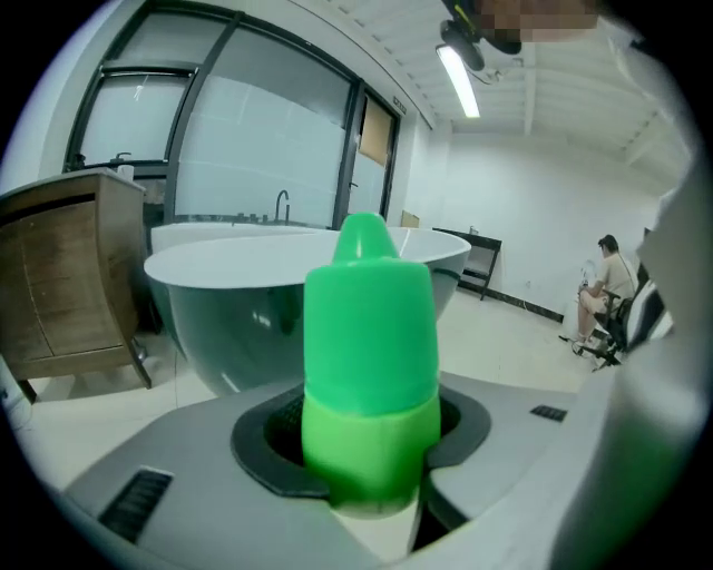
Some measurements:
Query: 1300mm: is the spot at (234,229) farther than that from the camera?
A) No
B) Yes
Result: A
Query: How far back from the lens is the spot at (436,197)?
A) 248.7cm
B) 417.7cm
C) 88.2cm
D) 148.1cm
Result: A
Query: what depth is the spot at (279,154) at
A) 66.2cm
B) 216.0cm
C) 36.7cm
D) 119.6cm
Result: D
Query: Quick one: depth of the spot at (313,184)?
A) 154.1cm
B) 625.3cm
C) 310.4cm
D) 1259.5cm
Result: A
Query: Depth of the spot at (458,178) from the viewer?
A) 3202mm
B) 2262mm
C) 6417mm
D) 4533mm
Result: B
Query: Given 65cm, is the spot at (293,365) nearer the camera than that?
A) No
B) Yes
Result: B
